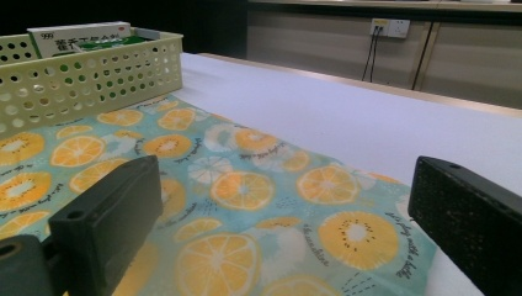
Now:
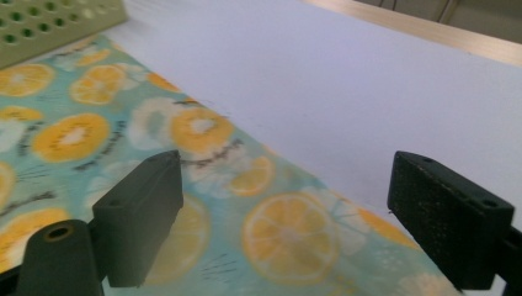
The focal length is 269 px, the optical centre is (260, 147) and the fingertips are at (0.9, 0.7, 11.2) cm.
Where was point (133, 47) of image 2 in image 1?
[191, 101]
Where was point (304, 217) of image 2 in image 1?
[335, 175]
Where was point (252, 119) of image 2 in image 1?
[289, 134]
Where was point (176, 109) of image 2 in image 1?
[237, 129]
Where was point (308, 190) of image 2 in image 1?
[334, 163]
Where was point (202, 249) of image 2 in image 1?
[272, 196]
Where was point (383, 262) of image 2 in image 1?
[388, 190]
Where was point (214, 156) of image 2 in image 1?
[269, 151]
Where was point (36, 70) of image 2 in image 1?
[131, 113]
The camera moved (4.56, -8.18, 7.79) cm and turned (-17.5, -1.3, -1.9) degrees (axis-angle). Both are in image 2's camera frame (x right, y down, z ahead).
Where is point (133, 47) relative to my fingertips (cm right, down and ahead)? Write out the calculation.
In image 1: (191, 101)
Lens distortion: small
With the camera's turn undone = (191, 101) rotated by (17.5, 1.3, 1.9) degrees = (194, 7)
Parallax in x = 194 - 133 = 61 px
Pixels from centre = 194 - 260 = -66 px
Depth = (focal length * move right - pixels from centre * move ahead) / parallax = (269 * 4.56 - (-66) * 7.79) / 61 = (1226.64 - (-514.14)) / 61 = 1740.78 / 61 = 28.5 cm
Right of the camera ~ -13.6 cm
Down from the camera ~ -10.7 cm
Offset = (right, down, depth) - fingertips = (-13.6, -10.7, 28.5) - (0.9, 0.7, 11.2) = (-14.5, -11.4, 17.3) cm
Is that point where the fingertips would close? no
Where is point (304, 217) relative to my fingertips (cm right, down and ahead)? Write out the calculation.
In image 1: (335, 175)
Lens distortion: small
With the camera's turn undone = (335, 175) rotated by (17.5, 1.3, 1.9) degrees = (343, 95)
Parallax in y = 95 - 217 = -122 px
Pixels from centre = 95 - 147 = -52 px
Depth = (focal length * move down - pixels from centre * move ahead) / parallax = (269 * (-8.18) - (-52) * 7.79) / (-122) = (-2200.42 - (-405.08)) / (-122) = -1795.34 / (-122) = 14.7 cm
Right of the camera = (x - centre x) * depth / focal length = (304 - 260) * 14.7 / 269 = 2.4 cm
Down from the camera = (y - centre y) * depth / focal length = (217 - 147) * 14.7 / 269 = 3.8 cm
Offset = (right, down, depth) - fingertips = (2.4, 3.8, 14.7) - (0.9, 0.7, 11.2) = (1.5, 3.1, 3.5) cm
Is that point where the fingertips would close? no
